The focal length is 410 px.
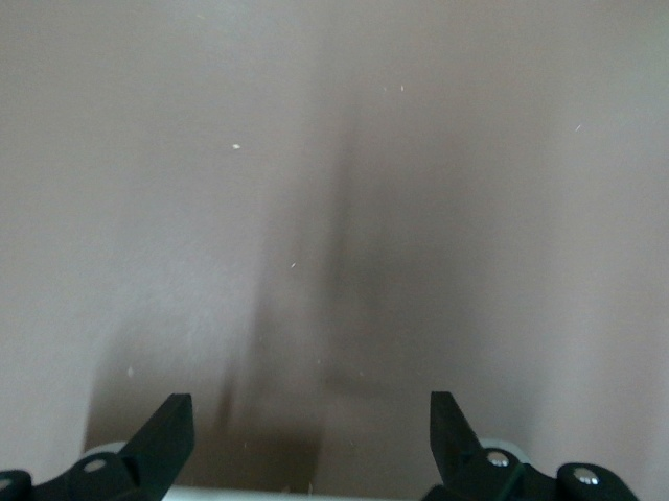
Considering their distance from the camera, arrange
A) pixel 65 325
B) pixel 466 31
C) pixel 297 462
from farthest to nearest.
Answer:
1. pixel 466 31
2. pixel 297 462
3. pixel 65 325

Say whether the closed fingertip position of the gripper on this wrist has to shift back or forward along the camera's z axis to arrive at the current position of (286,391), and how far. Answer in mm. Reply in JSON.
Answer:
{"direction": "forward", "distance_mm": 158}

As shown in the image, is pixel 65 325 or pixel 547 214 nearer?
pixel 65 325

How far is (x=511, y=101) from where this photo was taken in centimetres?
36.5

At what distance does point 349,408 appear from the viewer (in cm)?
33.0

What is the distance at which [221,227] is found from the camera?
0.32 metres

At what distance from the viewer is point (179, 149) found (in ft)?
1.03

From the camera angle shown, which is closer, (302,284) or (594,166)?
(302,284)

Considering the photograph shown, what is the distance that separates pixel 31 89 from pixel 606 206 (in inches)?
19.42

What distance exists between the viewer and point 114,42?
1.013 ft

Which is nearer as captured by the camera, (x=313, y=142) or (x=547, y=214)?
(x=313, y=142)

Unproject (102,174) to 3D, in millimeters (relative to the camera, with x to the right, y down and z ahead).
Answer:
(-178, -61, 305)

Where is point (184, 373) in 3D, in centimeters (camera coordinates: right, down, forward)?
(-11.7, 9.1, 30.9)

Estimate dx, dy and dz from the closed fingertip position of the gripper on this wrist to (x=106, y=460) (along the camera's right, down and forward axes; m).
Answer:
(-0.053, -0.006, -0.055)

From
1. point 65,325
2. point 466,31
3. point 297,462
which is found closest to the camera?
point 65,325

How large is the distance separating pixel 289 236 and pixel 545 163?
243mm

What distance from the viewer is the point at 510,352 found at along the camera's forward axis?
356 millimetres

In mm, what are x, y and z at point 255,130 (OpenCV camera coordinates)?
(-66, -100, 325)

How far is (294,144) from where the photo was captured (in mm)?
330

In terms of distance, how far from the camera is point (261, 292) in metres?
0.32

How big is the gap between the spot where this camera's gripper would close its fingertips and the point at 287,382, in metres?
0.17

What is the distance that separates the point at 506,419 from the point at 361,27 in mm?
362

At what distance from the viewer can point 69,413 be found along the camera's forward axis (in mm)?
294

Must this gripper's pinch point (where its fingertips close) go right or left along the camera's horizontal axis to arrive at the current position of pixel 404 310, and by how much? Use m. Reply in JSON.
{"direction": "right", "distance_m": 0.066}

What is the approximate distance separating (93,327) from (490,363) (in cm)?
32.3

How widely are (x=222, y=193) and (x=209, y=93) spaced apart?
8.1 cm
